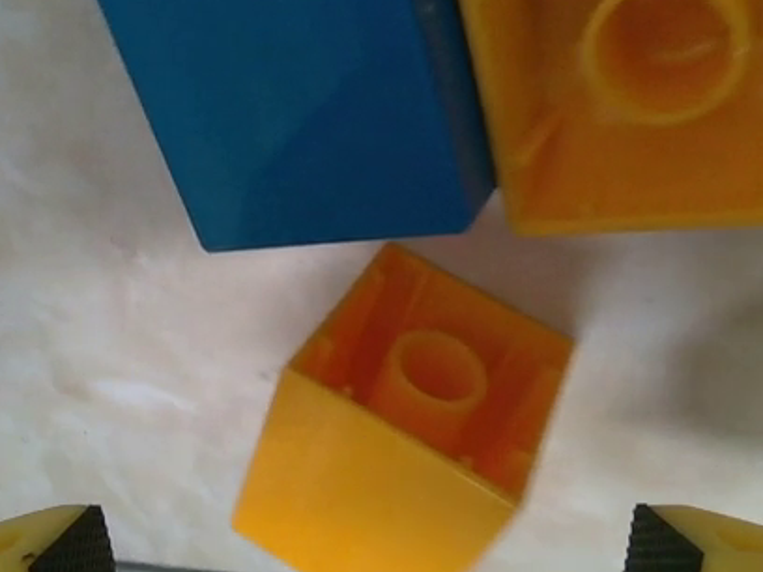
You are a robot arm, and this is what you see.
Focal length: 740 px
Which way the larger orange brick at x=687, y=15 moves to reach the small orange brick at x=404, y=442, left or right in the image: left.
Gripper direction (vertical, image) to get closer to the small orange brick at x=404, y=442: up.
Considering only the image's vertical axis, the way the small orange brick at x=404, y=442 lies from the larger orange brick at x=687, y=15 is down.
